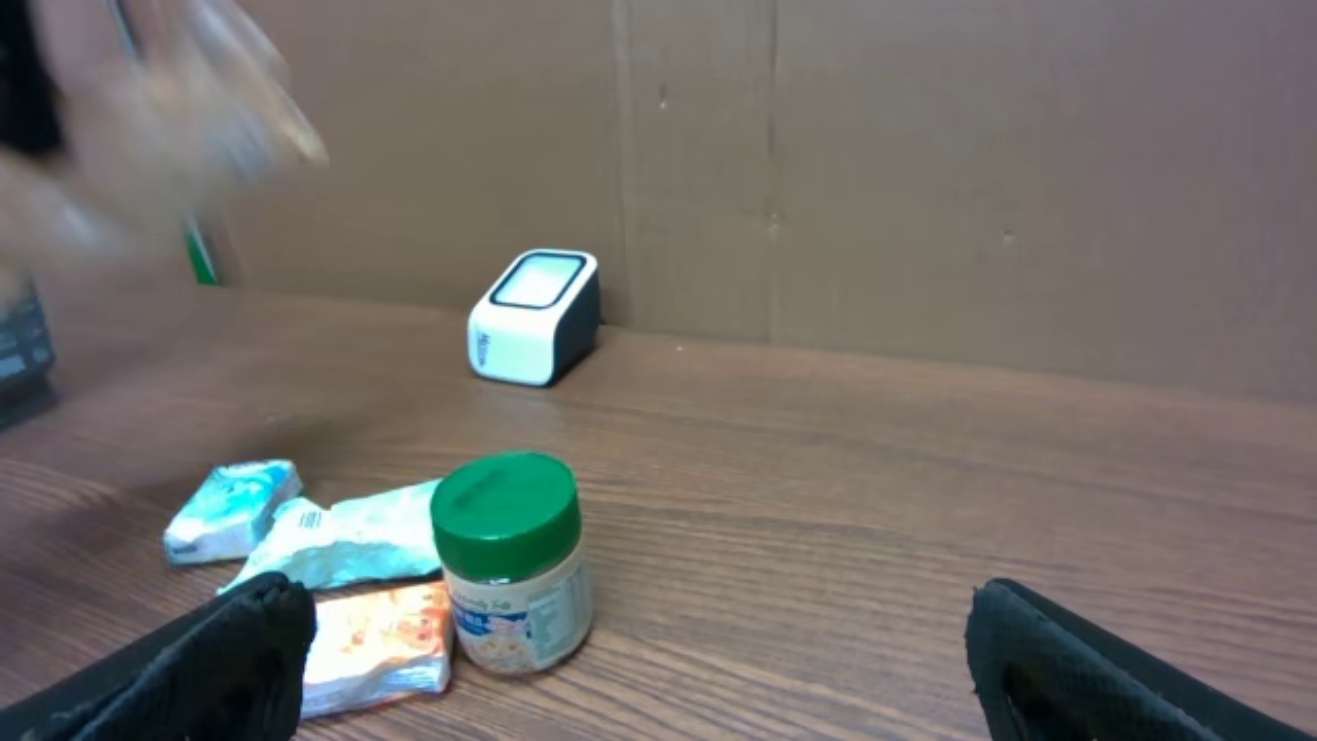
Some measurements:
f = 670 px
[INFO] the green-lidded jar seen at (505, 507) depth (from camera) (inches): 11
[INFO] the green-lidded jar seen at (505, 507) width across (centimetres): 6
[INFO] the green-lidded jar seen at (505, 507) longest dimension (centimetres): 10
